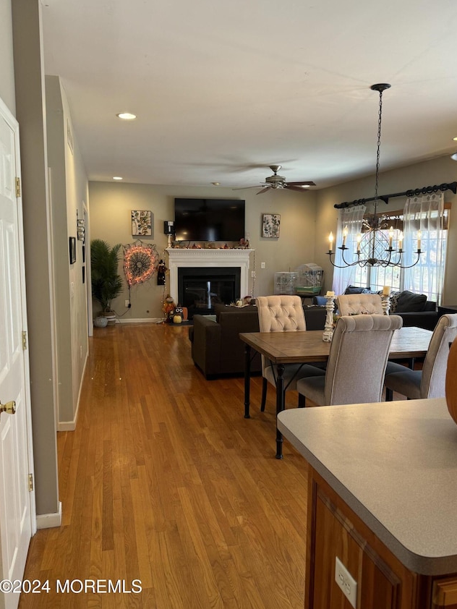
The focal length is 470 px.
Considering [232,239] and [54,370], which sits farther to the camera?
[232,239]

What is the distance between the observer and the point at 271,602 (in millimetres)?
1953

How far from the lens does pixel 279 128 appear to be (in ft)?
15.5

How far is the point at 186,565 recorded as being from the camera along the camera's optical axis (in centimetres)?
218

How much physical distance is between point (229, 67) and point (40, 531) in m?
3.02

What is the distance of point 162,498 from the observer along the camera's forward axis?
2.75 m

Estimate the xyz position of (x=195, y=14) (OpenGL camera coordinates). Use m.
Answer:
(-0.17, 1.51, -2.45)

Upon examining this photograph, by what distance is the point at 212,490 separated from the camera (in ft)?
9.35

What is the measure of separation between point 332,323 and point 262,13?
2.25 m

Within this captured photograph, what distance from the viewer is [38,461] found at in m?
2.40

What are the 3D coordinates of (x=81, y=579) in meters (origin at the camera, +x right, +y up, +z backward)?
(-0.66, -1.23, -2.08)

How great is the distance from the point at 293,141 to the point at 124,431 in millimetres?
3611

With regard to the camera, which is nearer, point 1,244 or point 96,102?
point 1,244

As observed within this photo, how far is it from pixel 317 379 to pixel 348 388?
363 mm

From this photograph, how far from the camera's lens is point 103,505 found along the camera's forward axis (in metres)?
2.68

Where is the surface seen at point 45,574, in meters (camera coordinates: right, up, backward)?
(-0.82, -1.22, -2.11)

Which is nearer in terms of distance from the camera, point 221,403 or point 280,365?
point 280,365

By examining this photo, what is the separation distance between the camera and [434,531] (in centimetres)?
88

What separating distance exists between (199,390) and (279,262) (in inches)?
213

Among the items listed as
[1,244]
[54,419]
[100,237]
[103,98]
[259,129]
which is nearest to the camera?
[1,244]

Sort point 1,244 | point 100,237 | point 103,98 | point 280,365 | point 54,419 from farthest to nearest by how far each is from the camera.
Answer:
point 100,237 → point 103,98 → point 280,365 → point 54,419 → point 1,244

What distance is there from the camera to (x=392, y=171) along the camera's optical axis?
714cm

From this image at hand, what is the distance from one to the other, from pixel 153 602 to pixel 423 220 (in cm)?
579
